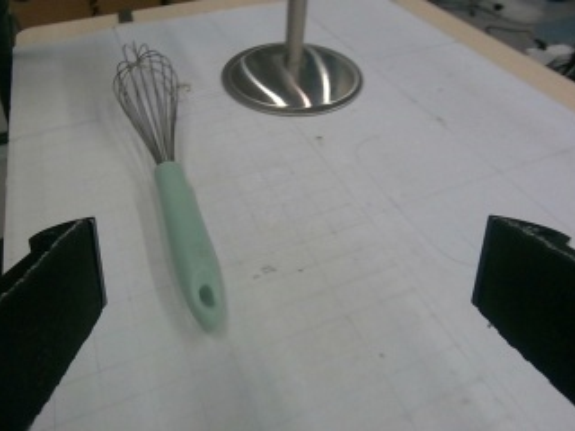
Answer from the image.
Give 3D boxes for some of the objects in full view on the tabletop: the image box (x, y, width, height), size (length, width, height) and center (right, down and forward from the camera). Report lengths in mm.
whisk with green handle: [113, 43, 112, 287], [371, 63, 24], [-113, -72, 324] mm

